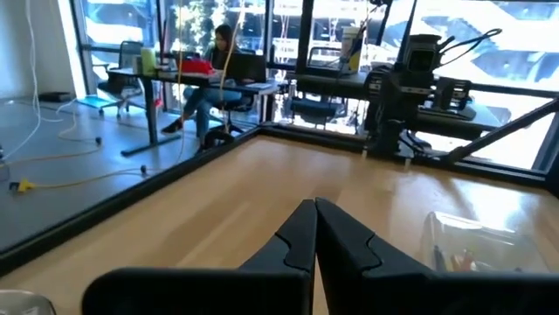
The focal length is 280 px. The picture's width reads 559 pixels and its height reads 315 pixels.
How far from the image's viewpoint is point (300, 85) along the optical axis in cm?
122.2

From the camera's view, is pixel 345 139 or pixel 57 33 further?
pixel 57 33

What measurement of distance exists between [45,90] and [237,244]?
622.4cm

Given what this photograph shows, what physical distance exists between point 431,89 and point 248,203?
1.341ft

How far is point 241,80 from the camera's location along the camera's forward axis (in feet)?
8.681

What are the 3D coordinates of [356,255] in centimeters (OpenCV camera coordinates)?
(1.7, 2.1, 6.3)

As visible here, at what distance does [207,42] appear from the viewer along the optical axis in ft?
12.514

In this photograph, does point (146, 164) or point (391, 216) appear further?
point (146, 164)

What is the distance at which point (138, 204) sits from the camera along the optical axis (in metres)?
0.456

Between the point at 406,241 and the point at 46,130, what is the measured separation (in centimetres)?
479.1

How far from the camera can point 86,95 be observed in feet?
17.554

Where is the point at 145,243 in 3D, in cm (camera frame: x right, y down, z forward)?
(-18.0, 10.9, 37.0)

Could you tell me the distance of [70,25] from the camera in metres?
4.877

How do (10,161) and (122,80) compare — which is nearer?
(10,161)

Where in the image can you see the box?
[472,241]

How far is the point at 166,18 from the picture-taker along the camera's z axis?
366.0 cm

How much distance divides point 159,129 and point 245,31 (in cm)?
171.4

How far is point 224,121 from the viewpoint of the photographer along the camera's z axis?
370.3 centimetres
